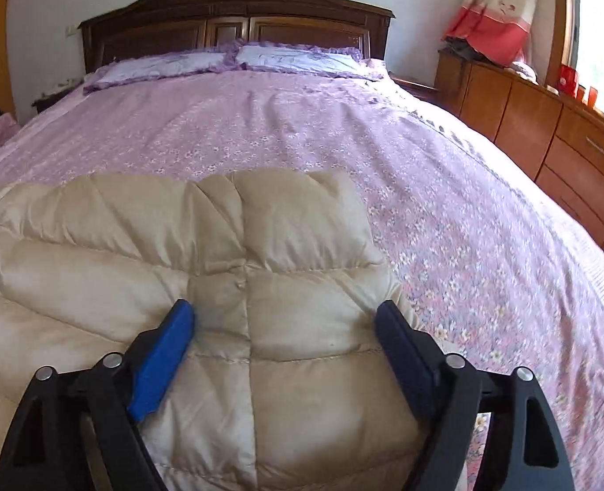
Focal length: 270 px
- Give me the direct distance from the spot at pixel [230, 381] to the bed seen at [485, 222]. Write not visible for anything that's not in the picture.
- The direct distance between the spot at pixel [230, 381] and the bed seen at [485, 222] works out to 13.2 inches.
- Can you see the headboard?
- Yes
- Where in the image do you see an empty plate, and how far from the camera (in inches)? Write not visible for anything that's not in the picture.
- not visible
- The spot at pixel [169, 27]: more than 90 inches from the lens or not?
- No
